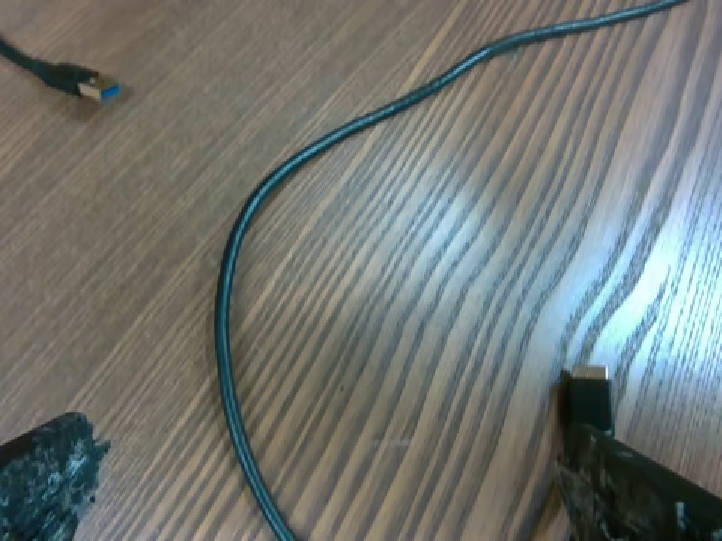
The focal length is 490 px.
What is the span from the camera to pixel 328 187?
0.213 meters

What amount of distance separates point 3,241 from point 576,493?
0.681ft

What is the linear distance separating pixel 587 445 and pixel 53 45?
26.3 centimetres

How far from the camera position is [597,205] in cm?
23.2

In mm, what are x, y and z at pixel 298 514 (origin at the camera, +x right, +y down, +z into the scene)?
(-21, 83, 164)

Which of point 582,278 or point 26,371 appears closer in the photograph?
point 26,371

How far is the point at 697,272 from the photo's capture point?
226mm

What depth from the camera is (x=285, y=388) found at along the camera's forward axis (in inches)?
7.04

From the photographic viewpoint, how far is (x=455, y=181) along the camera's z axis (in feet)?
0.736

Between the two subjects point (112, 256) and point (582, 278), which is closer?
point (112, 256)

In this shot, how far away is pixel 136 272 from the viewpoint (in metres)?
0.185

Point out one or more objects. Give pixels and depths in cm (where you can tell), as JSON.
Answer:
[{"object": "blue-tipped plug", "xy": [97, 89], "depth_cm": 20.0}, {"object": "cable", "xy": [242, 224]}]

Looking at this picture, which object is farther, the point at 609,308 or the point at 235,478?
the point at 609,308

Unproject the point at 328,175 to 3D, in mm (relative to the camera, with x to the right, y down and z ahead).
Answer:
(-15, -42, 215)

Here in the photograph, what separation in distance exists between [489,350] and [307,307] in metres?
0.074

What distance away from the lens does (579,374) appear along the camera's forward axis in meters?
0.193

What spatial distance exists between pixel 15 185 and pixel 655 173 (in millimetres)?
289

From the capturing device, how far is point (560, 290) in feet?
0.696
